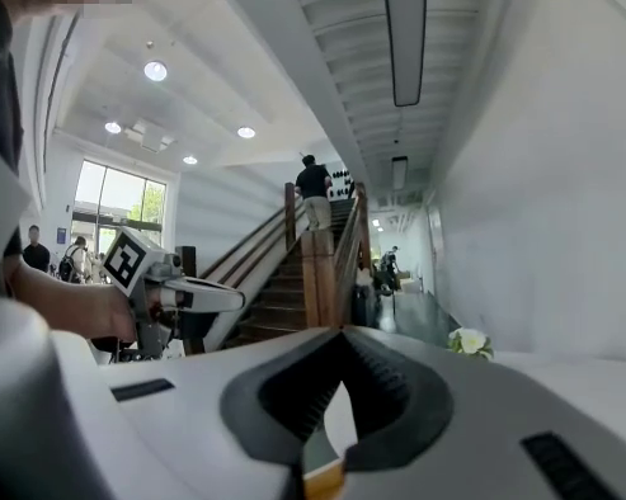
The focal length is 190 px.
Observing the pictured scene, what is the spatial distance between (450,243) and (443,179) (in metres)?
0.927

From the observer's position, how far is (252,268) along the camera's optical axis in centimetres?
258.0

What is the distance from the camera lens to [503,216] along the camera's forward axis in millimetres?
913

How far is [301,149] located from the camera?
6.330 m

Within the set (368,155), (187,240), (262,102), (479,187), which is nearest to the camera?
(479,187)

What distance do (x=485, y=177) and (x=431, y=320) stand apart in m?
2.397

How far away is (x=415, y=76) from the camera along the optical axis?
83.6cm

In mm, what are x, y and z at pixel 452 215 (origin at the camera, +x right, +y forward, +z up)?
(1796, 2032, 433)

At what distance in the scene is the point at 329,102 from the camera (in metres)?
1.331

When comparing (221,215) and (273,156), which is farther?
(273,156)

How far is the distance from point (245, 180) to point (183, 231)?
1.258 metres

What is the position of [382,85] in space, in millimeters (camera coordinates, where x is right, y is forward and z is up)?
(581, 1285, 1490)

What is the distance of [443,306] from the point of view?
2.846 meters

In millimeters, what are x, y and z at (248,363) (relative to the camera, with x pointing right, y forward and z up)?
(-26, 69, -44)

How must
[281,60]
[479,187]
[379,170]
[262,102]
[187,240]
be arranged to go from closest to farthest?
[281,60]
[479,187]
[187,240]
[379,170]
[262,102]

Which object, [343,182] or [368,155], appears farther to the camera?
[343,182]

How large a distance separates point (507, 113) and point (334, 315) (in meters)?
1.644

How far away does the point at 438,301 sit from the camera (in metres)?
3.304

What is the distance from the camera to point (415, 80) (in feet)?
2.841

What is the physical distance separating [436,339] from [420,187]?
2.813 m

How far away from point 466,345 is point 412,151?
286.9 centimetres

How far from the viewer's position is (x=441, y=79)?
1068 mm

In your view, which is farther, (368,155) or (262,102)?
(262,102)
